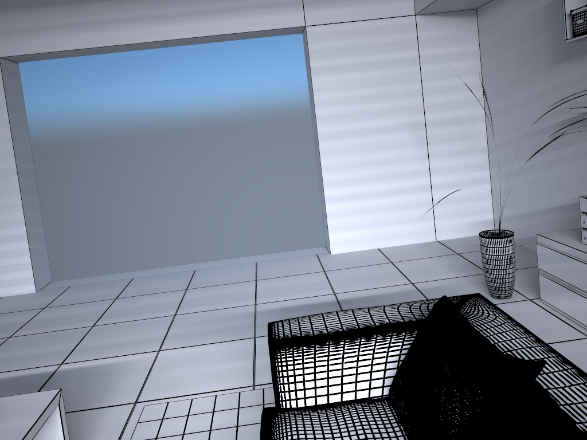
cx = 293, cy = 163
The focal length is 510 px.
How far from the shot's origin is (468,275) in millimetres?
3905

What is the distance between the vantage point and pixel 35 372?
3.06 metres

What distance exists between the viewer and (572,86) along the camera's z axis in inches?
140

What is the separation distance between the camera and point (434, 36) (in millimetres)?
4886

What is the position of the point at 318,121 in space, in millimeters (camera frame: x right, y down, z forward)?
(240, -411, 4868)

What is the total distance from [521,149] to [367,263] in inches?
65.5

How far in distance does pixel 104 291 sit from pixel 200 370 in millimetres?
2124

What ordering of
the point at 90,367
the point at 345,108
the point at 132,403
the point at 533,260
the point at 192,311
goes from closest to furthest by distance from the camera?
the point at 132,403
the point at 90,367
the point at 192,311
the point at 533,260
the point at 345,108

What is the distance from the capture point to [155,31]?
4.71 meters

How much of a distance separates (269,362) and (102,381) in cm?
94

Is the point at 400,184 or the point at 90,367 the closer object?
the point at 90,367

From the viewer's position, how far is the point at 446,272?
4.03 m

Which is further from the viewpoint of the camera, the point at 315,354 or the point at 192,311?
the point at 192,311

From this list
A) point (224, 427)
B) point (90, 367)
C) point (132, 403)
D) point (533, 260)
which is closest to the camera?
point (224, 427)

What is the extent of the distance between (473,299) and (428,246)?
294 centimetres

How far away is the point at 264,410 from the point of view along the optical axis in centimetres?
181

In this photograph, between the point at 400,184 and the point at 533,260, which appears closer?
the point at 533,260

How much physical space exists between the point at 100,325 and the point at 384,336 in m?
2.67

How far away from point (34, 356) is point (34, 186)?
7.19 ft

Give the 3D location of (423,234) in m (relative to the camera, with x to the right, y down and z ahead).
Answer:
(1.29, 0.70, 5.02)

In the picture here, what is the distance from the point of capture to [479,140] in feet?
16.4

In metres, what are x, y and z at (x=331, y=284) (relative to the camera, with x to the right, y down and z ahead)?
(0.31, 0.97, 4.07)

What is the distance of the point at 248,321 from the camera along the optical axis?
11.4 ft
